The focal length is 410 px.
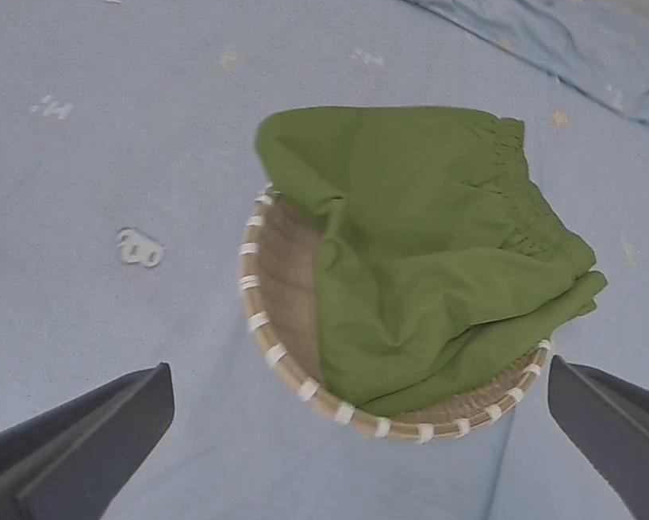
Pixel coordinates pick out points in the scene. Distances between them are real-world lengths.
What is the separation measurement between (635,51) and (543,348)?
75.0 cm

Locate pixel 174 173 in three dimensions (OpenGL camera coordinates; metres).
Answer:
(-0.160, 0.086, -0.418)

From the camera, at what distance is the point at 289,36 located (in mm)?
543

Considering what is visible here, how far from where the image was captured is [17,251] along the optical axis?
353mm

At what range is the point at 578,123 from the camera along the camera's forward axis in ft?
1.885

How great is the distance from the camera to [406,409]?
298 millimetres

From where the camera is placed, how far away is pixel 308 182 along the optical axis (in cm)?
32.2

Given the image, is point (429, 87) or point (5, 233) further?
point (429, 87)

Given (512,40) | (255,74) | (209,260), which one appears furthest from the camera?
(512,40)

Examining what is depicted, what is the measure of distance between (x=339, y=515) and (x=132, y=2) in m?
0.697

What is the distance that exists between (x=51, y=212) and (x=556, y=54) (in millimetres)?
806

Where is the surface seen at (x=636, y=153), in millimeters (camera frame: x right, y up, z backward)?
(536, 160, -574)

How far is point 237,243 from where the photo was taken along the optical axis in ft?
1.304

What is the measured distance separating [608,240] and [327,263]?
0.414 metres

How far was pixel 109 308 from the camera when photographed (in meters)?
0.351

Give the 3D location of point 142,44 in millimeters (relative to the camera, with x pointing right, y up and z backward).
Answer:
(-257, 283, -490)

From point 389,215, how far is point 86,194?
11.96 inches

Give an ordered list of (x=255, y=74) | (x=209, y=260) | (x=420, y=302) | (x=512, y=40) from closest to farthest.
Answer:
(x=420, y=302), (x=209, y=260), (x=255, y=74), (x=512, y=40)

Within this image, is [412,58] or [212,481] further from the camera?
[412,58]

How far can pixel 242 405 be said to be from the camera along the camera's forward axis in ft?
1.113

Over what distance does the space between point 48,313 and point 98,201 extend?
121mm

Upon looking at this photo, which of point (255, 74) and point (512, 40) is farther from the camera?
point (512, 40)

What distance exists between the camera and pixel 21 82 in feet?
1.414
